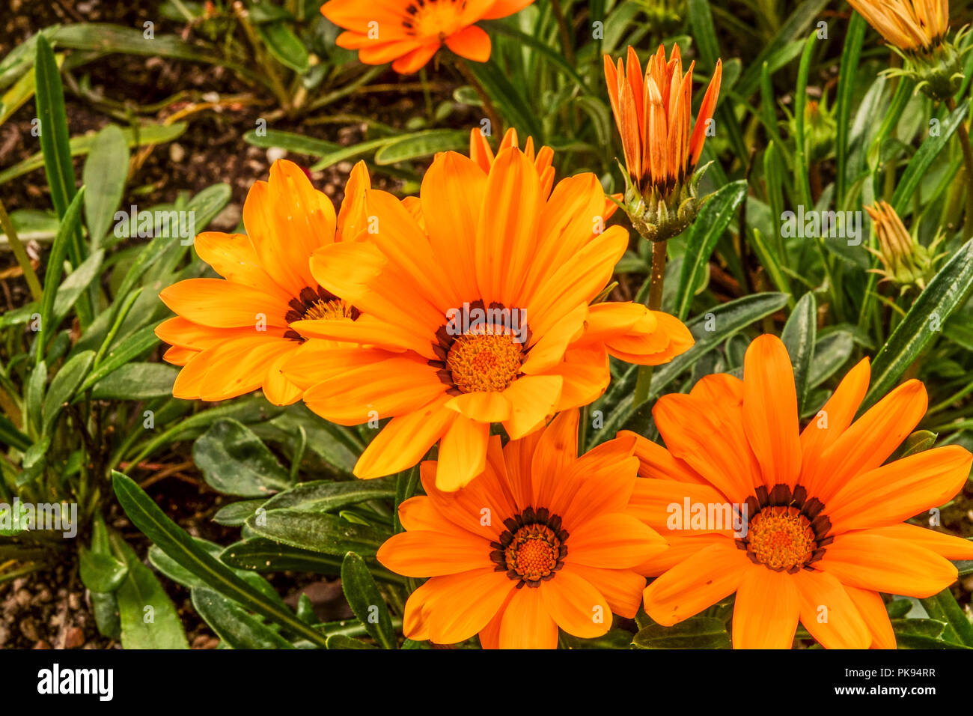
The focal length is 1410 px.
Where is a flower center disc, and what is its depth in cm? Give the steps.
Location: (485, 359)
Endpoints: (447, 369), (522, 347)
Size in pixels = sqrt((522 - 447)^2 + (369 - 347)^2) = 78 px
True size ≈ 1.7 cm
Distance = focal length * true size / size in pixels = 1410 * 1.7 / 78 = 30.7 cm
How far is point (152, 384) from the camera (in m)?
0.42
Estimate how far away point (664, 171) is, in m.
0.31
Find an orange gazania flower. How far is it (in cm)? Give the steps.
Location: (475, 314)
Endpoints: (308, 404), (626, 235)
Size in pixels = sqrt((626 - 308)^2 + (404 - 235)^2) = 360 px
True size ≈ 7.8 cm
Distance = focal length * true size / size in pixels = 1410 * 7.8 / 360 = 30.6 cm
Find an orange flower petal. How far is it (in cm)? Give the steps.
Location: (771, 411)
Endpoints: (763, 335), (778, 483)
Size in pixels = sqrt((778 - 763)^2 + (483 - 335)^2) = 149 px
True size ≈ 3.4 cm
Distance = focal length * true size / size in pixels = 1410 * 3.4 / 149 = 32.2 cm
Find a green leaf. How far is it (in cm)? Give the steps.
Location: (200, 557)
Endpoints: (112, 481), (322, 645)
Size in pixels = sqrt((322 - 112)^2 + (645 - 481)^2) = 266 px
True size ≈ 6.8 cm
Distance = focal length * true size / size in pixels = 1410 * 6.8 / 266 = 36.0 cm
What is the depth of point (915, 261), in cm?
39.5
